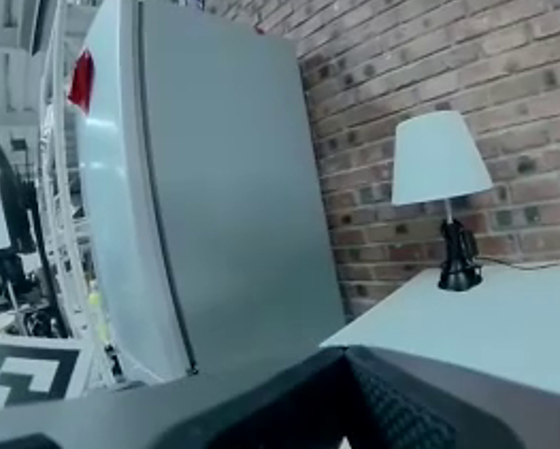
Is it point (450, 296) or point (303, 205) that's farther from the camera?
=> point (303, 205)
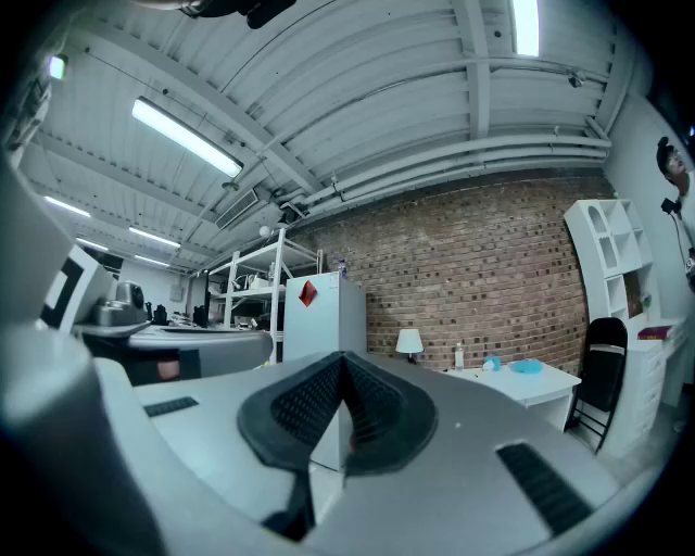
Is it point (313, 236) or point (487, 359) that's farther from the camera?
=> point (313, 236)
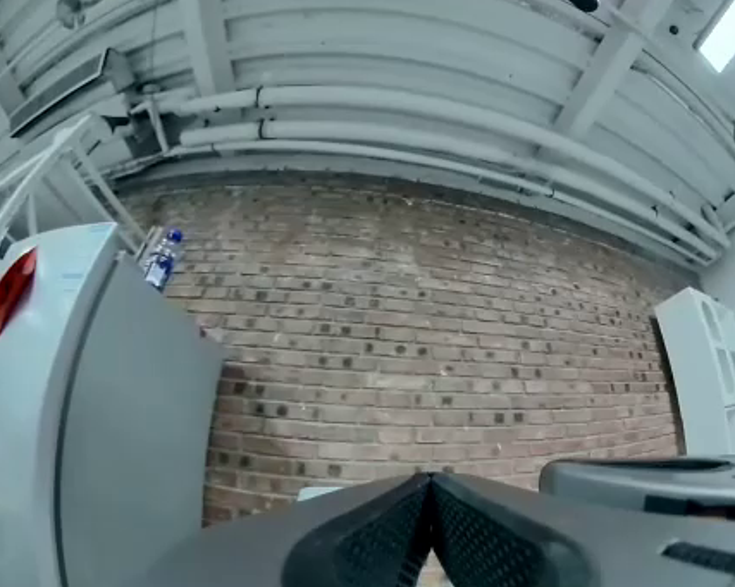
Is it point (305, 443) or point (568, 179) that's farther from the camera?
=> point (568, 179)
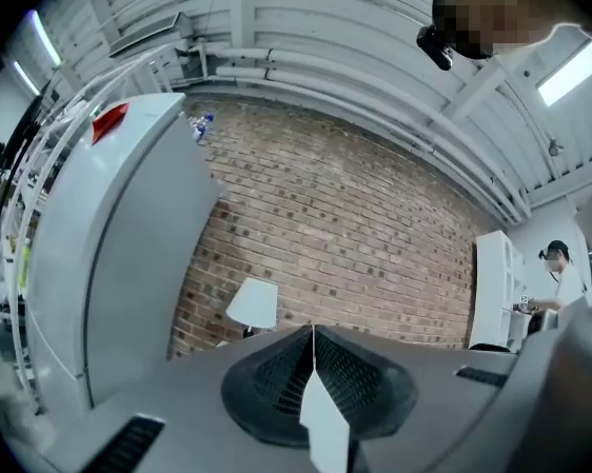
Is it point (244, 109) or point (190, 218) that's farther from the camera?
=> point (244, 109)
